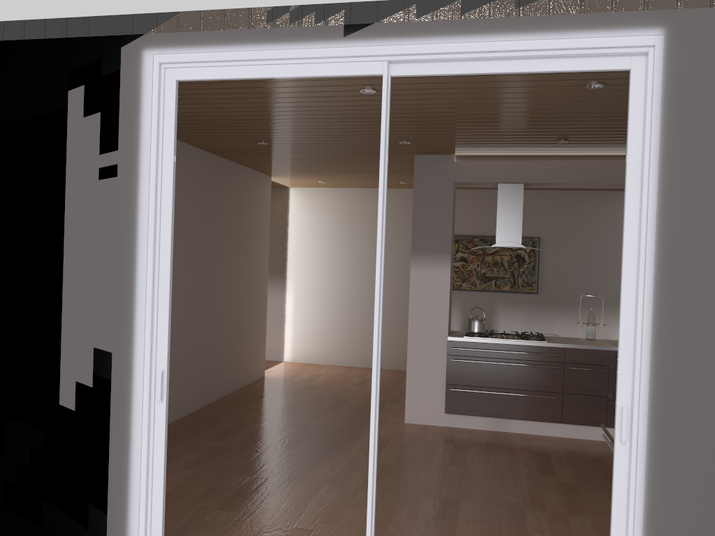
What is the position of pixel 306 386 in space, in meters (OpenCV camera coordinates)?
(-0.65, 1.50, 7.84)

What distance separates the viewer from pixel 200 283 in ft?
21.1

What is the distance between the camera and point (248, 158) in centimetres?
680

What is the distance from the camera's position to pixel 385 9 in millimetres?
2769

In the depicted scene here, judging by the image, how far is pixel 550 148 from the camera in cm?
560

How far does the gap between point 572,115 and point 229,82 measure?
237 centimetres

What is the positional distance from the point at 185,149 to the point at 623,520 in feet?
16.1

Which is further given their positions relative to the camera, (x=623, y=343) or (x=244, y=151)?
(x=244, y=151)

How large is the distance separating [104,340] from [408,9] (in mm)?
2145

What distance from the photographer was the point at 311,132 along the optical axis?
5.27 meters

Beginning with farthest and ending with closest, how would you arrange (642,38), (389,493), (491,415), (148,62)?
(491,415) > (389,493) > (148,62) > (642,38)

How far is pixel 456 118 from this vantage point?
15.0 feet

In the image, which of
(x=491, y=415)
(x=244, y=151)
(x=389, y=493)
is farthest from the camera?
(x=244, y=151)

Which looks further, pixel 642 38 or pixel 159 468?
pixel 159 468

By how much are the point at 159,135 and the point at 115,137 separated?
0.23m

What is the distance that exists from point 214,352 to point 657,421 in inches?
202

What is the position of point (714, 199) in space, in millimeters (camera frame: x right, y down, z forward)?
(1436, -274, 2490)

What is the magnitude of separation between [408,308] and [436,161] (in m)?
3.45

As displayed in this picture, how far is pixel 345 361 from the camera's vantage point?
9.40m

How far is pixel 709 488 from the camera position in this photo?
2503 mm

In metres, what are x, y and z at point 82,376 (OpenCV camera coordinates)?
(-1.38, 0.55, 3.11)

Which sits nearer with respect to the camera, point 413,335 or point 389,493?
point 389,493

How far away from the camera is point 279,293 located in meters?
9.61
